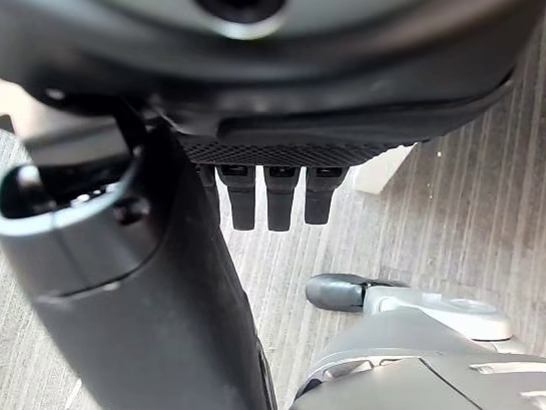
camera depth of the spot at pixel (x=88, y=282): 5.1 cm
camera range to the spot at pixel (x=509, y=19): 4.9 cm
greater camera distance (the spot at pixel (x=413, y=397), the spot at pixel (x=123, y=144)): the spot at pixel (x=413, y=397)
the spot at pixel (x=68, y=313) observed depth: 5.2 cm
camera-to-spot at pixel (x=169, y=119) distance: 6.2 cm
the spot at pixel (x=509, y=19) / the spot at pixel (x=413, y=397) distance: 14.5 cm
the spot at pixel (x=343, y=169) camera range: 13.2 cm
spatial distance the spot at pixel (x=123, y=144) to the spot at pixel (x=88, y=282): 2.4 cm
